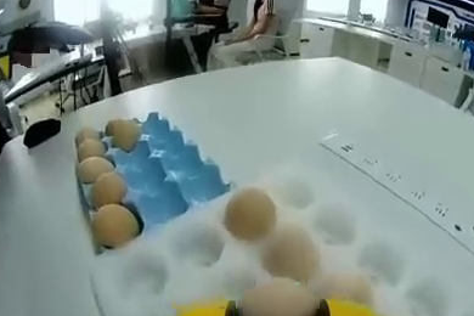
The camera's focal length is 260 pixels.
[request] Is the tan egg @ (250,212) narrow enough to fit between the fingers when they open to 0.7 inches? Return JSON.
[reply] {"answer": false}
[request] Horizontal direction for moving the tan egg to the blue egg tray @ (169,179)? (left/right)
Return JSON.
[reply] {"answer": "left"}
